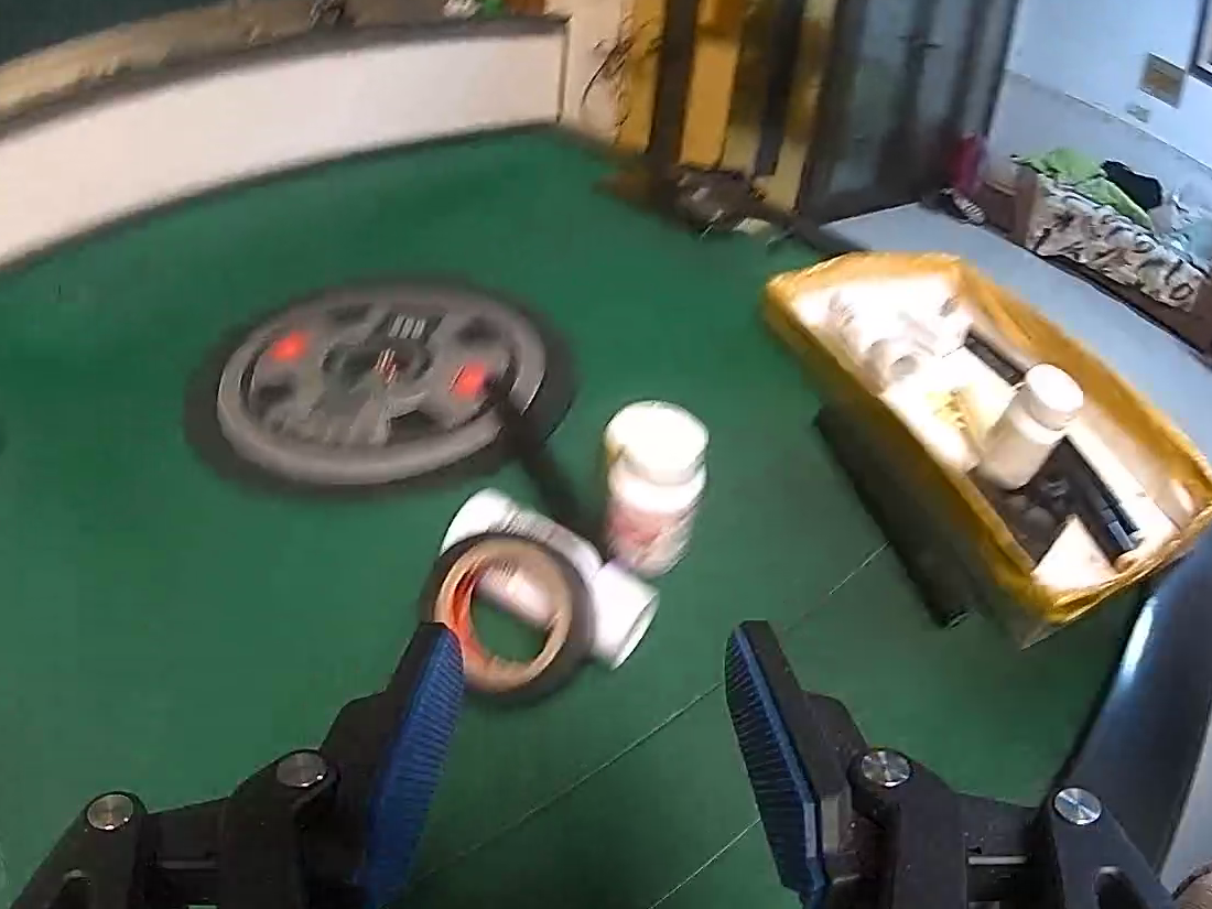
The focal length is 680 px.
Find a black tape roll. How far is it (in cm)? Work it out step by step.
Position in the image: (462, 562)
Edges: (464, 540), (561, 687)
Size in pixels = √((561 − 464)² + (687 − 540)²) = 176 px
Physical size ≈ 6.7 cm
Distance = focal length × physical size ÷ size in pixels = 680 × 6.7 ÷ 176 = 25.9 cm
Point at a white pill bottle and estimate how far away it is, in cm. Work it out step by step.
Position in the image: (658, 442)
Edges: (608, 489), (703, 489)
Size in pixels = 703 − 608 = 95 px
Physical size ≈ 3.6 cm
Distance = focal length × physical size ÷ size in pixels = 680 × 3.6 ÷ 95 = 25.8 cm
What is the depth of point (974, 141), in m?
3.418
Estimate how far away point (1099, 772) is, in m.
0.212
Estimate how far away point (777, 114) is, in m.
1.619
